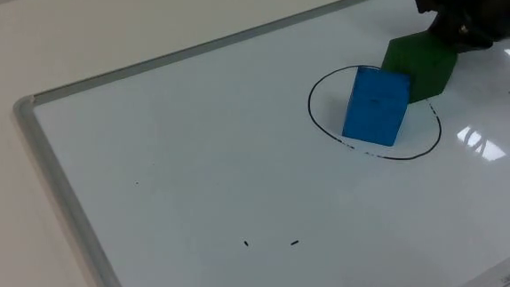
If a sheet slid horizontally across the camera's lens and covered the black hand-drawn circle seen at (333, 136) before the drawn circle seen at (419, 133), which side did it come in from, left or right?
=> Left.
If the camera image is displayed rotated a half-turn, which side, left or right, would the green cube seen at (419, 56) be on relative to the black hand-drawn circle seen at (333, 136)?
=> Left.
